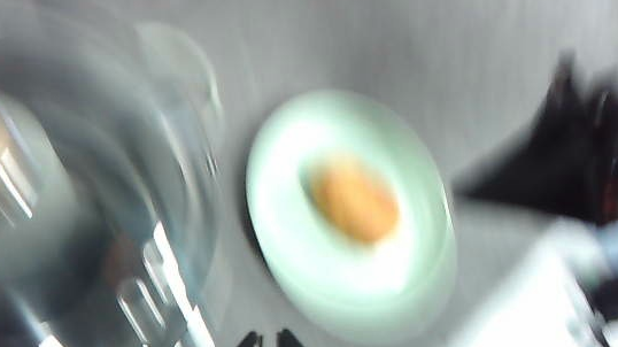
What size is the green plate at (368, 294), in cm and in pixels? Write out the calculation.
Physical span ≈ 25.4 cm
Opposite edges: (310, 93), (392, 338)
Span in pixels = √((392 - 310)² + (338 - 93)²) = 258 px
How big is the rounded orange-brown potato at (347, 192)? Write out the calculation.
Physical span ≈ 9.1 cm
Opposite edges: (321, 166), (389, 234)
Span in pixels = √((389 - 321)² + (234 - 166)²) = 96 px
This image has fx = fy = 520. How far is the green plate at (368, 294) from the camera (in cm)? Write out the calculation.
Depth = focal length · physical span / span in pixels = 520 · 25.4 / 258 = 51.2 cm
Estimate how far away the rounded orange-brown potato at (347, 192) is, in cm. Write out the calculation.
Depth = focal length · physical span / span in pixels = 520 · 9.1 / 96 = 49.3 cm
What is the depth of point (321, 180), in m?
0.482
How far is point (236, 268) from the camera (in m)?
0.450
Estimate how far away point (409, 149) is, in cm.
55.2
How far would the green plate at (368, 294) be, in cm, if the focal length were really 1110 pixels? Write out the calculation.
Depth = focal length · physical span / span in pixels = 1110 · 25.4 / 258 = 109.3 cm
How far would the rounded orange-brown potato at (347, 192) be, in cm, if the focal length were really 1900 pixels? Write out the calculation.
Depth = focal length · physical span / span in pixels = 1900 · 9.1 / 96 = 180.1 cm
